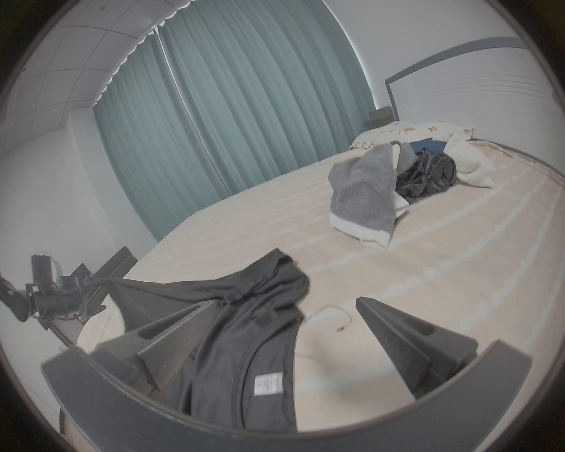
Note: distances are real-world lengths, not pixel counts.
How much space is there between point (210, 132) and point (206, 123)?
0.106m

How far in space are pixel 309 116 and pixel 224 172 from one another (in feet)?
3.313

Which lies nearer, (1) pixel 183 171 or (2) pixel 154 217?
(1) pixel 183 171

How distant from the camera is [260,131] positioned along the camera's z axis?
129.2cm

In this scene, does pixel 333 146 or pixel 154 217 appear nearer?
pixel 333 146

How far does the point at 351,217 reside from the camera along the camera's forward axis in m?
0.261

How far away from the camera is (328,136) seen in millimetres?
1279

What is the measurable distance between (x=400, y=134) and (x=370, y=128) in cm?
93.7

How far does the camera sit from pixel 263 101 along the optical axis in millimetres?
1149

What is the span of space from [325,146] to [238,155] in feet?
2.793

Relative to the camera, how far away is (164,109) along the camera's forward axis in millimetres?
1138

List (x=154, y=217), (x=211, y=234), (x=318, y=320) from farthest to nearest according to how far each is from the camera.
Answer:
(x=154, y=217) > (x=211, y=234) > (x=318, y=320)

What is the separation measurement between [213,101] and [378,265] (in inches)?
69.54

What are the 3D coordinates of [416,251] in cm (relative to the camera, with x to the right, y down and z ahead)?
(19.4, 3.7, 17.4)

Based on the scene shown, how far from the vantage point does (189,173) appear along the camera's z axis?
1.520m

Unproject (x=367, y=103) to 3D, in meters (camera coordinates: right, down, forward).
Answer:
(0.823, -1.176, 1.091)

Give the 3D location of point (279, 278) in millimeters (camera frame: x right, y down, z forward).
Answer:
(-4, 77, 215)

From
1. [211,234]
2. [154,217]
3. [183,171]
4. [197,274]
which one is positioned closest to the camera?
[197,274]

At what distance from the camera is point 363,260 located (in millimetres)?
209

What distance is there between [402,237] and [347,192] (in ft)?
0.405

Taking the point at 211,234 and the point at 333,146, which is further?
the point at 333,146

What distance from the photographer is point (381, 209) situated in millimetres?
226

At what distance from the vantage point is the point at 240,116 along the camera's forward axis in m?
1.223
